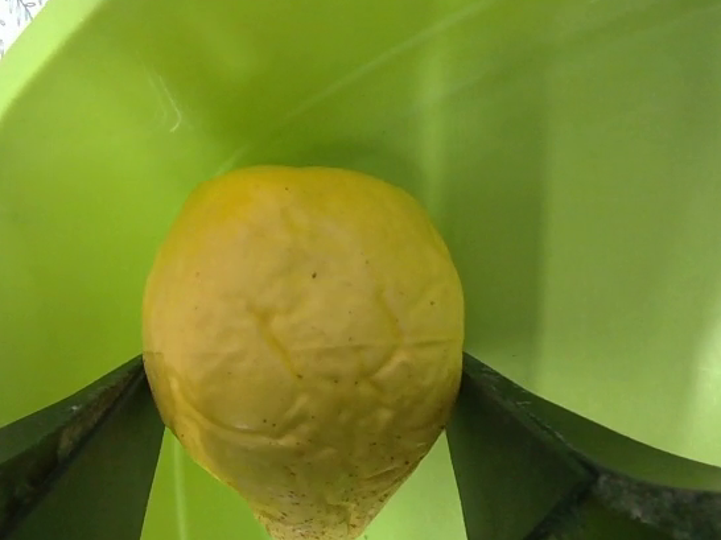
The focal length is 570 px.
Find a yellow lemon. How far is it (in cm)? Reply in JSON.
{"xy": [303, 309], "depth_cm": 9.9}
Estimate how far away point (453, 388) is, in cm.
11.4
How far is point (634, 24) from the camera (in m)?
0.121
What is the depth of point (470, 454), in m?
0.123
